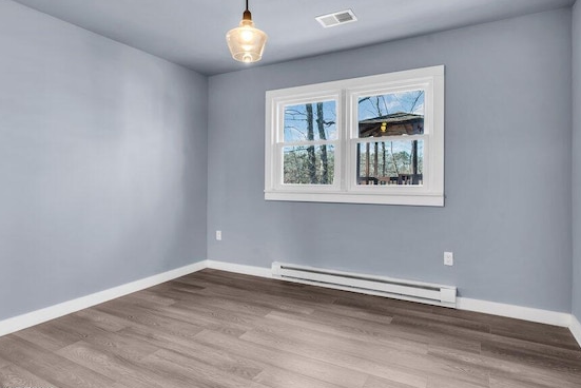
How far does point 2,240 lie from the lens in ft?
8.58

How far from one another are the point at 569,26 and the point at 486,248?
6.24 feet

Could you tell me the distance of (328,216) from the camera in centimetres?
382

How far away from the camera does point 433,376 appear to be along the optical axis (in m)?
2.10

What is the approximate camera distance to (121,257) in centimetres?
354

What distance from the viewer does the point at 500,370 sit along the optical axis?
2169mm

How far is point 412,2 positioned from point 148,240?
3.42m

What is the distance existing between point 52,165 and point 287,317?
2.38 metres

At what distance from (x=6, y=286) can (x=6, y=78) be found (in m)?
1.58

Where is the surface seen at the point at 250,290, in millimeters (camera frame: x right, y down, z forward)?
(-428, 1025, 3717)

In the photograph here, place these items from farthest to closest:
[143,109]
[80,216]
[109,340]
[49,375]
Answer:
[143,109] → [80,216] → [109,340] → [49,375]

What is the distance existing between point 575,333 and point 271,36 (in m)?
3.51

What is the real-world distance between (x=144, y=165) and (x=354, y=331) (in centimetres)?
272

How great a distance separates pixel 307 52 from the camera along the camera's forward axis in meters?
3.72

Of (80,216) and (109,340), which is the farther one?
(80,216)

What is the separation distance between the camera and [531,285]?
9.56 ft

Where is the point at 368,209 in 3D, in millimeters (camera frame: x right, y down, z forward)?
(806, 156, 3598)

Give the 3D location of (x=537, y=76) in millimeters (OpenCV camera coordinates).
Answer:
(2031, -970, 2848)

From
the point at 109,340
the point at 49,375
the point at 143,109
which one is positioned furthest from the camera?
the point at 143,109

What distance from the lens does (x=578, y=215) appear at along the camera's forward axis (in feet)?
8.55

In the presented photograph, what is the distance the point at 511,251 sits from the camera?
298cm

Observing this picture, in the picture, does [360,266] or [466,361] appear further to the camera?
[360,266]

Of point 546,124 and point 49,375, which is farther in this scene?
point 546,124
